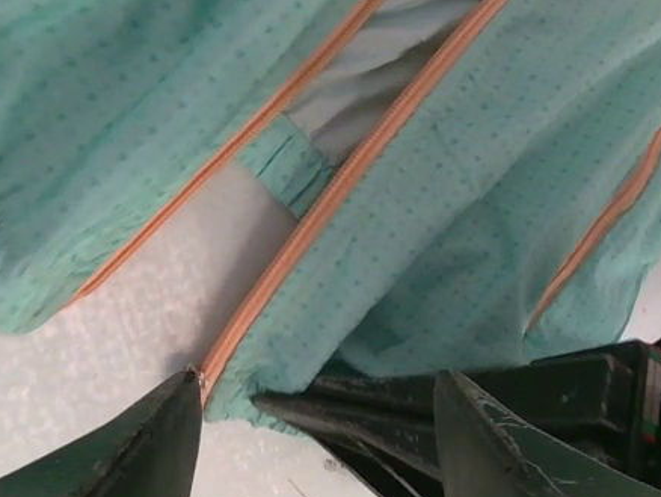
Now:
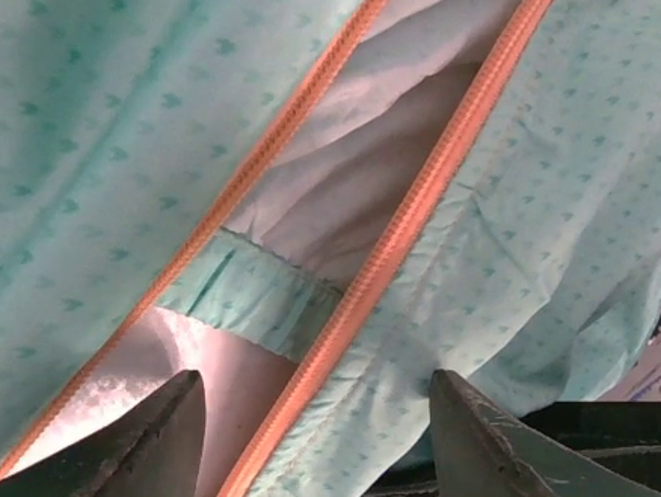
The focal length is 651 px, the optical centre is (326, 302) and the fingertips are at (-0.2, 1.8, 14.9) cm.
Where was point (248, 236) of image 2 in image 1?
[302, 130]
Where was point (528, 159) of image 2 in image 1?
[474, 101]
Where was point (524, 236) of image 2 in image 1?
[463, 143]
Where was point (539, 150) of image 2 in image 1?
[482, 97]
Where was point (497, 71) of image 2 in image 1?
[458, 42]
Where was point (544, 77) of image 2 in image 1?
[491, 55]
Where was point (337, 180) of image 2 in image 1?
[361, 109]
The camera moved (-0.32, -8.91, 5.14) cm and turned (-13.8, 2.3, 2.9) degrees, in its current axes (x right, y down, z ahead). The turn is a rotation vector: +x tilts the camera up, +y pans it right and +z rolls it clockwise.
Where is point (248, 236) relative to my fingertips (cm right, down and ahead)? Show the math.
Match in image 1: (302, 130)
Lens distortion: small
Without the rotation = (302, 130) rotated by (13.8, -2.3, -2.9) degrees = (258, -51)
Shift in y = -51 - 236 = -287 px
Pixels from centre = -51 - 302 = -353 px
Depth = (focal length × move down - pixels from centre × move ahead) / shift = (651 × (-8.91) - (-353) × 5.14) / (-287) = (-5800.41 - (-1814.42)) / (-287) = -3985.99 / (-287) = 13.9 cm
Right of the camera = (x - centre x) × depth / focal length = (248 - 326) × 13.9 / 651 = -1.7 cm
Down from the camera = (y - centre y) × depth / focal length = (236 - 302) × 13.9 / 651 = -1.4 cm
From the fingertips = (right, down, depth) - fingertips = (-1.7, -1.4, 13.9) - (-0.2, 1.8, 14.9) = (-1.5, -3.2, -1.0) cm
Would closing now pinch that exact spot? no
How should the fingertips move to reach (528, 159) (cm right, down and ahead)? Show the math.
Match in image 1: (474, 101)
Lens distortion: small
Without the rotation = (474, 101) rotated by (13.8, -2.3, -2.9) degrees = (446, -94)
Shift in y = -94 - 159 = -253 px
Pixels from centre = -94 - 302 = -396 px
Depth = (focal length × move down - pixels from centre × move ahead) / shift = (651 × (-8.91) - (-396) × 5.14) / (-253) = (-5800.41 - (-2035.44)) / (-253) = -3764.97 / (-253) = 14.9 cm
Right of the camera = (x - centre x) × depth / focal length = (528 - 326) × 14.9 / 651 = 4.6 cm
Down from the camera = (y - centre y) × depth / focal length = (159 - 302) × 14.9 / 651 = -3.3 cm
From the fingertips = (right, down, depth) - fingertips = (4.6, -3.3, 14.9) - (-0.2, 1.8, 14.9) = (4.8, -5.1, 0.0) cm
Would closing now pinch that exact spot? no
